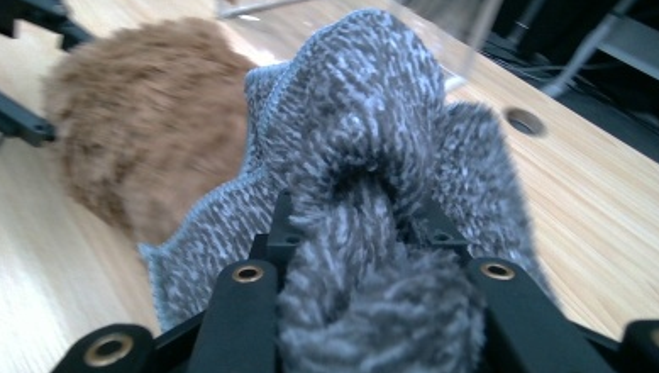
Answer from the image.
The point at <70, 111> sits 21 cm from the camera.
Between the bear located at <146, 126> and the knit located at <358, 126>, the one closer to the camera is the knit.
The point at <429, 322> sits 6 cm from the camera.
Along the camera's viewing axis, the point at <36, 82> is 31 cm out.
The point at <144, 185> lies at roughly 19 cm from the camera.
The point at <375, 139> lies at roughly 8 cm from the camera.
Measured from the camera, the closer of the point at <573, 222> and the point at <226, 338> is the point at <226, 338>.
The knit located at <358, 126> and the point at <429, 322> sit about 4 cm from each other.
